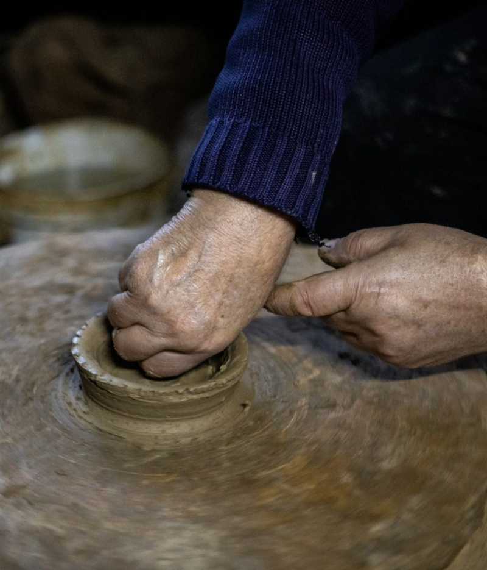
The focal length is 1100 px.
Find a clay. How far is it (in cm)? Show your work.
Location: (148, 392)
Edges: (80, 374), (233, 392)
Span in the image = sqrt((233 - 80)**2 + (392 - 374)**2) = 154 px
Actual span ~ 10.5 cm
Depth = focal length * actual span / span in the image = 1100 * 10.5 / 154 = 75.0 cm
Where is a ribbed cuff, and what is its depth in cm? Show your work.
Location: (260, 168)
Edges: (198, 145), (322, 192)
Span in the image = sqrt((322 - 198)**2 + (192 - 145)**2) = 133 px
Actual span ~ 8.9 cm
Depth = focal length * actual span / span in the image = 1100 * 8.9 / 133 = 73.6 cm
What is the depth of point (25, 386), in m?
0.78
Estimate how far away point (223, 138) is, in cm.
73.8
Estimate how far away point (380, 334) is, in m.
0.75
